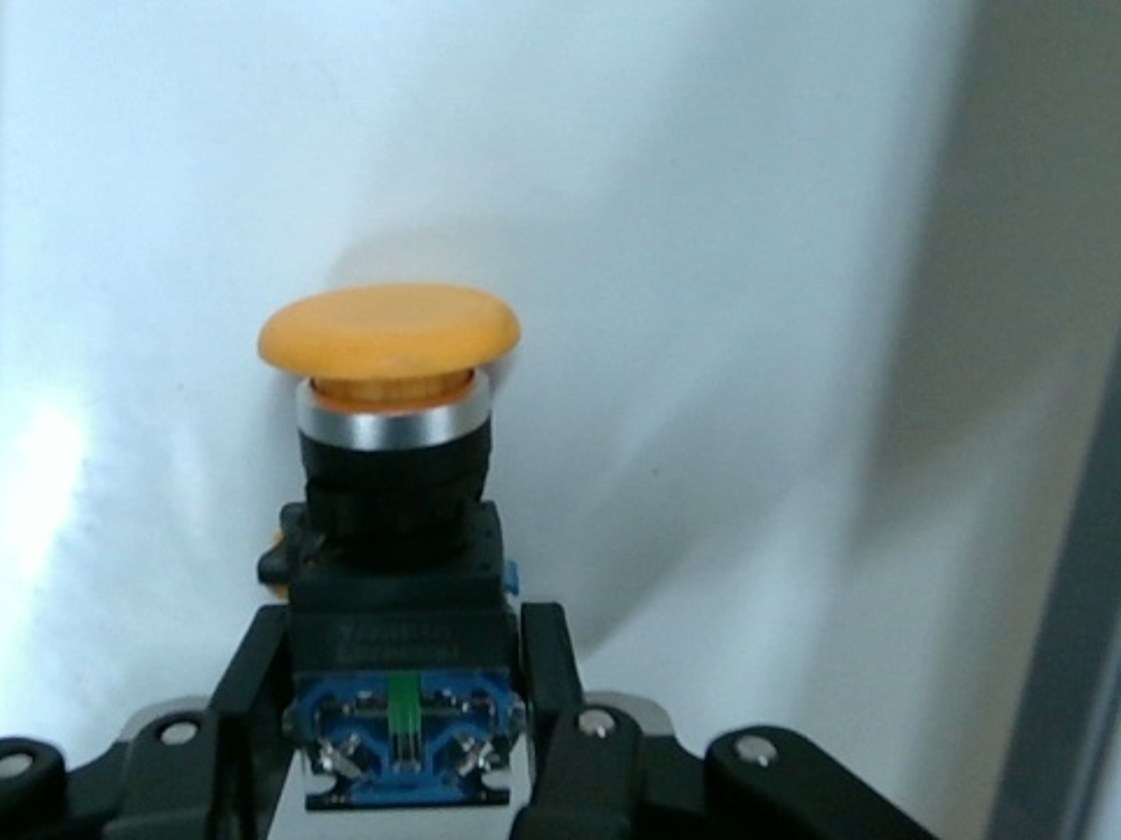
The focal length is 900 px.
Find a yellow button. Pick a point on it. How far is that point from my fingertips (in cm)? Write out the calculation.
Where the fingertips would meet: pixel (409, 650), depth ≈ 16.4 cm
Yellow button: pixel (382, 343), depth ≈ 13.6 cm
Forward = object depth − fingertip depth = 13.6 − 16.4 = -2.8 cm
Right of the fingertips ≈ -0.2 cm
Down from the fingertips ≈ -5.7 cm
Straight-line distance = √(forward² + right² + down²) = √((-2.8)² + (-0.2)² + (-5.7)²) = 6.4 cm
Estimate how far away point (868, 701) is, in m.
0.215
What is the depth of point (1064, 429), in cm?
20.0
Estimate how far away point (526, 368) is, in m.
0.194
